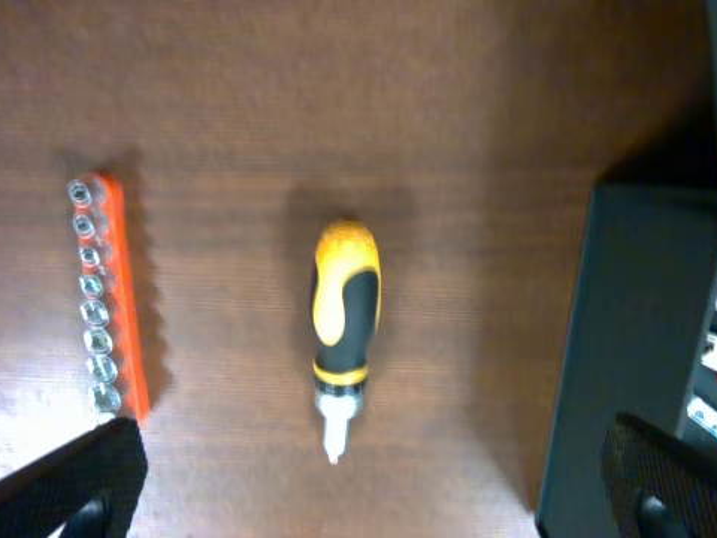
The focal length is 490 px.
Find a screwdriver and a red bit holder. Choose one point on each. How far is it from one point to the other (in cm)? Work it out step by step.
Screwdriver: pixel (347, 278), depth ≈ 19.1 cm
Red bit holder: pixel (94, 189), depth ≈ 20.0 cm
Offset in the image plane ≈ 11.2 cm
Depth offset = 20.0 - 19.1 = 0.9 cm
Distance = sqrt(offset in the image plane^2 + depth offset^2) = sqrt(11.2^2 + 0.9^2) = 11.2 cm
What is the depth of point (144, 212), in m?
0.216
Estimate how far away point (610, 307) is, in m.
0.194
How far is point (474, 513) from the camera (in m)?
0.254
